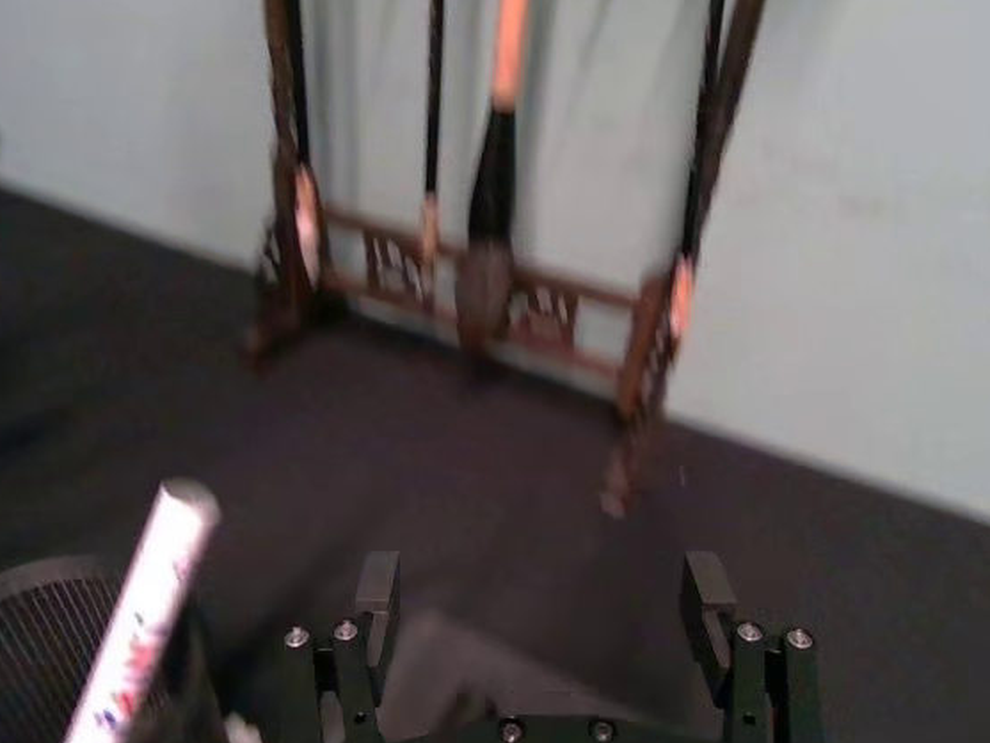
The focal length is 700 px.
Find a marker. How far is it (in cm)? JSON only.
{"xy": [132, 655], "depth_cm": 19.6}
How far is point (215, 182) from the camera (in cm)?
55.6
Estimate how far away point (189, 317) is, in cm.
51.0
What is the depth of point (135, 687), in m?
0.20
